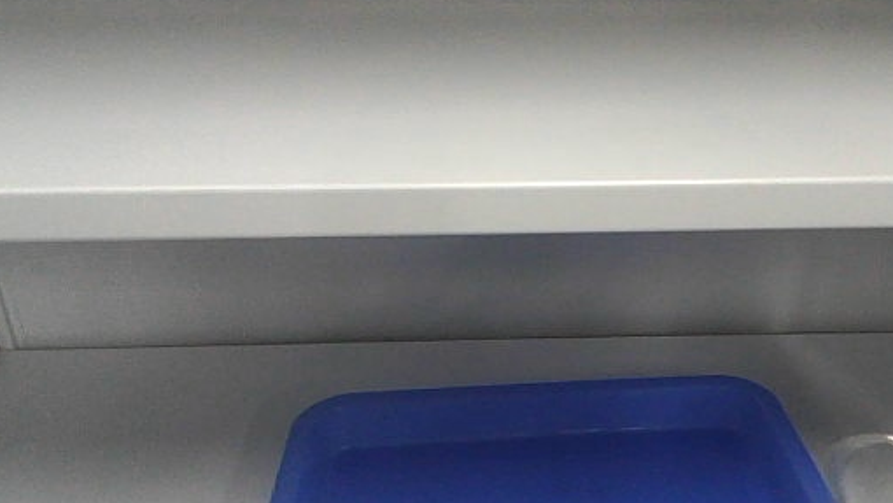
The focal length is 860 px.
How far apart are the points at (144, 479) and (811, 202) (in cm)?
48.0
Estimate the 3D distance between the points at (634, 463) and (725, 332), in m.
0.199
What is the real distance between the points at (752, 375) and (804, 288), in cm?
10.2
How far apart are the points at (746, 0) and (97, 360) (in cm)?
58.3
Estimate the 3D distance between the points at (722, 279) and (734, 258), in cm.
2.1
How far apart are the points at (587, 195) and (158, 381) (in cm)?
51.0
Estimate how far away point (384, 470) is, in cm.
57.3
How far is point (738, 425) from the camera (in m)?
0.611
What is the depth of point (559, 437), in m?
0.606
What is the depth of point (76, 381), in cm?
66.9
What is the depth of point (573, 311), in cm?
73.7
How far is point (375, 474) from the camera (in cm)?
57.2
